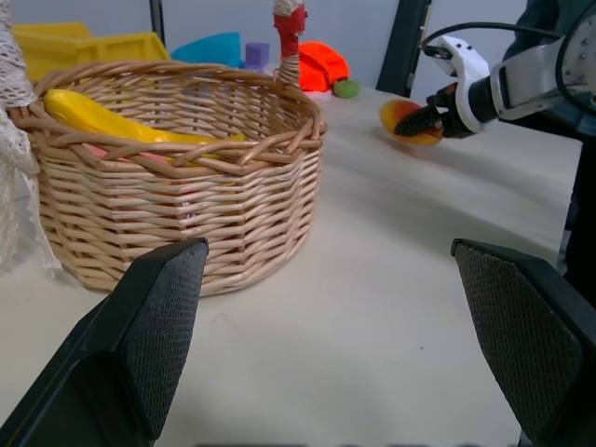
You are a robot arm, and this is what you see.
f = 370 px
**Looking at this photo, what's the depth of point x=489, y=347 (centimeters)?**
8.5 cm

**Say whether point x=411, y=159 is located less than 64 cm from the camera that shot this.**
Yes

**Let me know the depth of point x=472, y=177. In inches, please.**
17.5 in

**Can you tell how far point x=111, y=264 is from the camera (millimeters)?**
208 mm

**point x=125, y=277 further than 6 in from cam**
No

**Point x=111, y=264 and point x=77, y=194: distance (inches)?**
1.7 in

